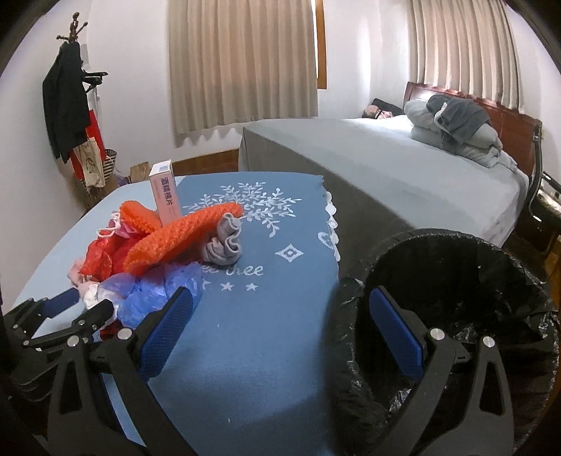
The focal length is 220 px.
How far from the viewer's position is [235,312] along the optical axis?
0.196 metres

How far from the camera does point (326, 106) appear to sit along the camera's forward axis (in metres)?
2.231

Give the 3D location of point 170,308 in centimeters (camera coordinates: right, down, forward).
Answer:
(-5.3, 3.8, 8.8)

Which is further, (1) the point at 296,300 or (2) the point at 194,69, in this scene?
(2) the point at 194,69

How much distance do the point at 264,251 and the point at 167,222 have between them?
0.145 meters

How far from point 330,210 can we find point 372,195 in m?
0.239

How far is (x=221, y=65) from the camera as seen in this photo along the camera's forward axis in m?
1.522

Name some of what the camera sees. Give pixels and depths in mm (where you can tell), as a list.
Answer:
- blue bag (150, 291): 163 mm
- grey sock (224, 242): 226 mm
- bed (403, 168): 631 mm
- coat rack (73, 28)
- pink box (164, 193): 252 mm
- black-lined trash bin (455, 280): 243 mm

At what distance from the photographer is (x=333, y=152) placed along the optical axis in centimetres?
79.4

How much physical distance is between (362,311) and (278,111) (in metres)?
2.243

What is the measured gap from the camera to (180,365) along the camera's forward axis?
14.4cm

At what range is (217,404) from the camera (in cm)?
11.8

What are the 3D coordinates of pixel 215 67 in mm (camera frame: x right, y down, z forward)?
(-622, -1525, 1525)

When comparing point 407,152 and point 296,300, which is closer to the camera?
point 296,300

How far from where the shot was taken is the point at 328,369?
14.3cm

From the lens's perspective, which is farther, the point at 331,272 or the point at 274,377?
the point at 331,272

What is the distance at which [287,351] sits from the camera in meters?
0.160

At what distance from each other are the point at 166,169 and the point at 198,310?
0.592 feet
